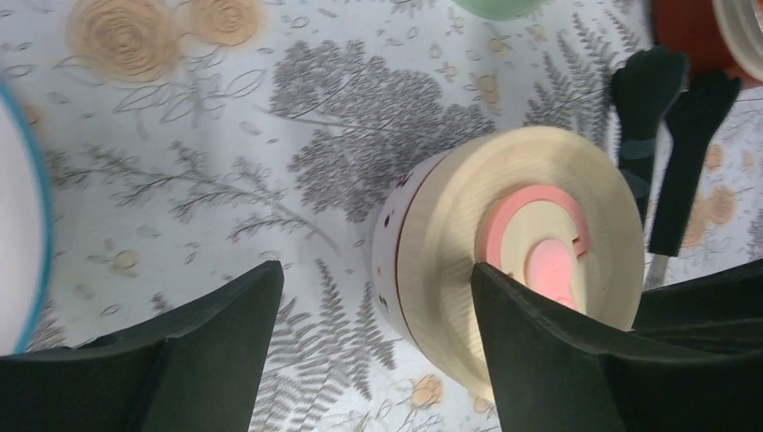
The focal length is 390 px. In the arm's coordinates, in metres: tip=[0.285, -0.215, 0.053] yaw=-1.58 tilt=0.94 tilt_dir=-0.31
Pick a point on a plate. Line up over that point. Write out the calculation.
Plate: at (24, 191)
Going straight down, the gripper lands at: (343, 258)
Error right in the image ≈ -0.123 m
Error up in the image ≈ 0.029 m
Image right, in the arm's axes = (cos(yaw), sin(yaw)) = (cos(-1.58), sin(-1.58)) = (-0.009, -1.000)
Image up, in the arm's axes = (-sin(yaw), cos(yaw)) = (1.000, -0.009)
Move = error right · image right + error up · image up = -0.123 · (-0.009, -1.000) + 0.029 · (1.000, -0.009) = (0.030, 0.123) m
New position = tip + move = (0.285, -0.215) + (0.030, 0.123) = (0.315, -0.092) m
Length of the move = √(0.030² + 0.123²) = 0.127 m
Lined up before the move (within 0.02 m)? 0.127 ≥ 0.02, so no
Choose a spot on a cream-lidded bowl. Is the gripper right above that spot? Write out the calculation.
Cream-lidded bowl: at (517, 202)
Going straight down, the gripper lands at: (343, 258)
Error right in the image ≈ 0.051 m
Error up in the image ≈ 0.026 m
Image right, in the arm's axes = (cos(yaw), sin(yaw)) = (cos(-1.58), sin(-1.58)) = (-0.009, -1.000)
Image up, in the arm's axes = (-sin(yaw), cos(yaw)) = (1.000, -0.009)
Move = error right · image right + error up · image up = 0.051 · (-0.009, -1.000) + 0.026 · (1.000, -0.009) = (0.026, -0.051) m
New position = tip + move = (0.285, -0.215) + (0.026, -0.051) = (0.311, -0.266) m
Length of the move = √(0.026² + (-0.051)²) = 0.057 m
Lined up (within 0.02 m)? 0.057 ≥ 0.02, so no
